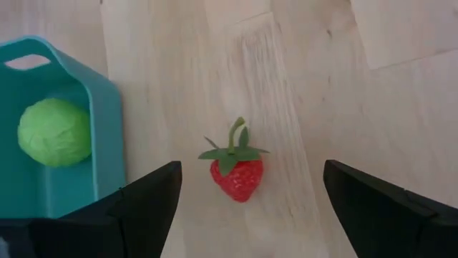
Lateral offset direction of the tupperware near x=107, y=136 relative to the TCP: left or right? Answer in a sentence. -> The side of the gripper that the tupperware near x=107, y=136 is on is the left.
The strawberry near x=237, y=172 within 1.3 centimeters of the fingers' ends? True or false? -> False.
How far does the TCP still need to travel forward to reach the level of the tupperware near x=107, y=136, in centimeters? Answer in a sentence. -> In the gripper's forward direction, the gap from the tips to the tupperware near x=107, y=136 measures 5.0 centimeters.
